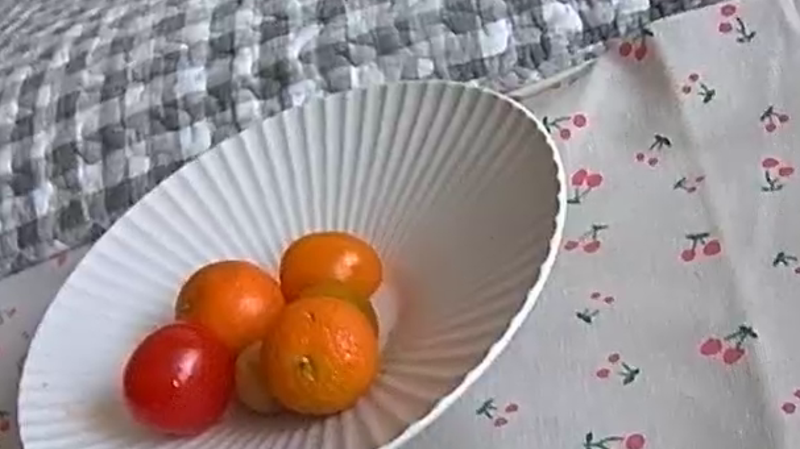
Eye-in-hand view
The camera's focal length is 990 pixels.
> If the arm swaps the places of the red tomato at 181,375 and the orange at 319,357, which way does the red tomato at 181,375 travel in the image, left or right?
Right
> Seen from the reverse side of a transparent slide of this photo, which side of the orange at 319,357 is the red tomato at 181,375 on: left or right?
Right
